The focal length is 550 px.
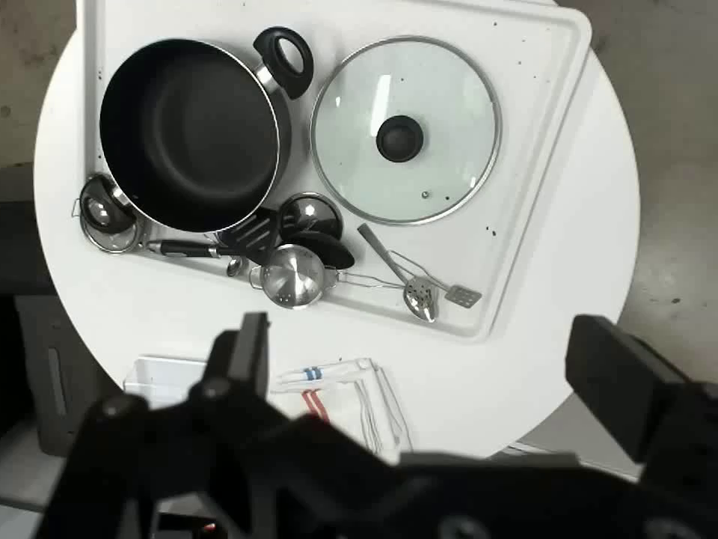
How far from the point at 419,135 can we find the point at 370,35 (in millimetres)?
144

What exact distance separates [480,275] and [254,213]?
337 millimetres

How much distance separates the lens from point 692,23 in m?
1.294

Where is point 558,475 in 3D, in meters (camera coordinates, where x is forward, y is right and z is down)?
(0.098, 0.034, 0.036)

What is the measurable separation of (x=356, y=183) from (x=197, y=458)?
0.686 meters

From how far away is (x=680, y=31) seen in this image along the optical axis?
130.4cm

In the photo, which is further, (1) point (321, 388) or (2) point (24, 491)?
(2) point (24, 491)

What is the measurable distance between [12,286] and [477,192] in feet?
3.609

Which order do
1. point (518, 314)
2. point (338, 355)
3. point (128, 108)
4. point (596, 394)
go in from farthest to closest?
point (338, 355) → point (518, 314) → point (128, 108) → point (596, 394)

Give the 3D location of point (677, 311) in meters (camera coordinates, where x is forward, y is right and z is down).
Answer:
(1.552, 0.850, 0.112)

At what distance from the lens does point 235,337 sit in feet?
0.457

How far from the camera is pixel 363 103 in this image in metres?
0.735

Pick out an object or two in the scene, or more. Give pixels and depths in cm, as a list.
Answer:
- pot (191, 135): 78.8 cm
- lid (436, 132): 73.2 cm
- tabletop (591, 186): 73.3 cm

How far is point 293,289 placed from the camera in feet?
2.587

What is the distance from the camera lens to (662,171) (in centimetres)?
142.6

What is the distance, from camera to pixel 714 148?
4.551ft

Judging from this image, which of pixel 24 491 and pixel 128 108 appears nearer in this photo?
pixel 128 108

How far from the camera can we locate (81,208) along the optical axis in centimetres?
76.4
